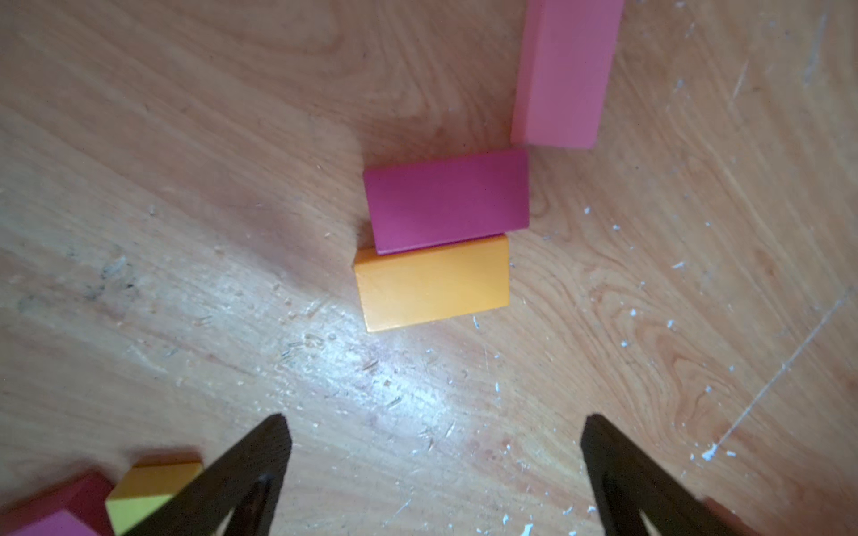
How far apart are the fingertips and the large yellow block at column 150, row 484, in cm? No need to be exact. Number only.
13
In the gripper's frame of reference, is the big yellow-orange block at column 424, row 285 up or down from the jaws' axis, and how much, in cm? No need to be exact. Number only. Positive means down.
-3
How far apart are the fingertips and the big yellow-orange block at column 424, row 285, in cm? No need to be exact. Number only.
5
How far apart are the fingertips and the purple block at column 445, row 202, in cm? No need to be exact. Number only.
7
